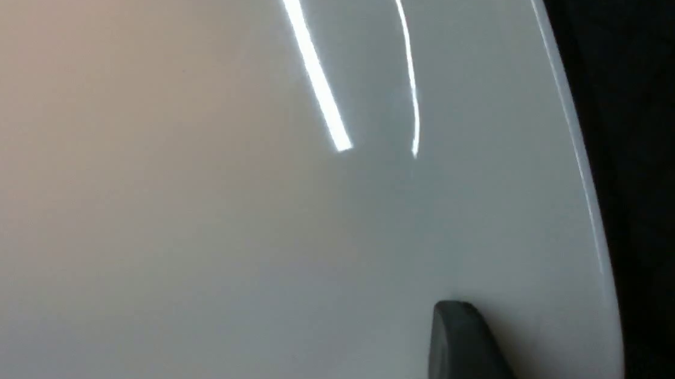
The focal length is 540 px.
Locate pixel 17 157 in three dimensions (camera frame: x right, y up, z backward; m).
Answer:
(-0.088, 0.009, -0.149)

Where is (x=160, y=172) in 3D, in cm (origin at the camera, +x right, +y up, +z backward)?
(-4.8, 0.5, -14.7)

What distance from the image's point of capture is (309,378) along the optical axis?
0.144m

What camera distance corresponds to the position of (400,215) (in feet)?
0.451

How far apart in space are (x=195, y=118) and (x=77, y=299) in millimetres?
61

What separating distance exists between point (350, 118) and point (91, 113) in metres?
0.070

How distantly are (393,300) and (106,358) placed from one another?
0.082 m

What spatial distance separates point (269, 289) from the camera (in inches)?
5.69

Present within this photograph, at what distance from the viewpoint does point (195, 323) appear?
0.148 m

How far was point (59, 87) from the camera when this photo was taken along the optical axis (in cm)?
14.6

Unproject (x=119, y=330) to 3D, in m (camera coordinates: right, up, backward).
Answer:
(-0.061, -0.040, -0.151)

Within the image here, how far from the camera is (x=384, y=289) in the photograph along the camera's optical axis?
0.457 ft

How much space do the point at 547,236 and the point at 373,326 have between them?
4.9cm

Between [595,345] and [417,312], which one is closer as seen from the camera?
[595,345]

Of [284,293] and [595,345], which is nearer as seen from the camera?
[595,345]

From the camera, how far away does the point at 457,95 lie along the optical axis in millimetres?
128

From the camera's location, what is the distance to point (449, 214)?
0.132 metres

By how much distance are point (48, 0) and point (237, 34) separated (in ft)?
0.170

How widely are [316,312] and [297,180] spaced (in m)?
0.035

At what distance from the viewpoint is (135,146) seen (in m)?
0.147
